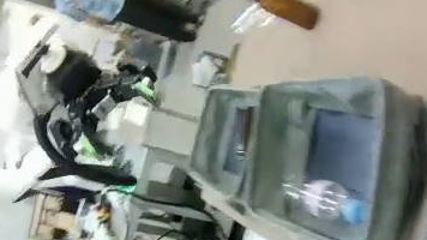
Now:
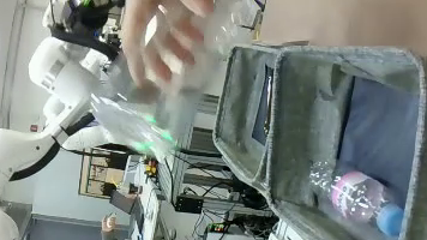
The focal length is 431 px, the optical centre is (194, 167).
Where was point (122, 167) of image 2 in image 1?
[75, 212]
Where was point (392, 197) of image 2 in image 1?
[354, 196]
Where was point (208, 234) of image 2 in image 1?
out of view
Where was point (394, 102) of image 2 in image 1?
[354, 126]
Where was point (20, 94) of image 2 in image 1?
out of view
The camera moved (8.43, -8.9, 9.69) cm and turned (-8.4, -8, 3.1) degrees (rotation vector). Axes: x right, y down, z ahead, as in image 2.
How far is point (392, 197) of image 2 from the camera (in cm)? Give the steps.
Same point in image 1: (354, 196)
Lens distortion: too large to triangulate
Estimated depth ≈ 44.9 cm
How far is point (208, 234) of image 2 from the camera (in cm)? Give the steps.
Same point in image 1: out of view, so can't triangulate
Estimated depth ≈ 258.7 cm
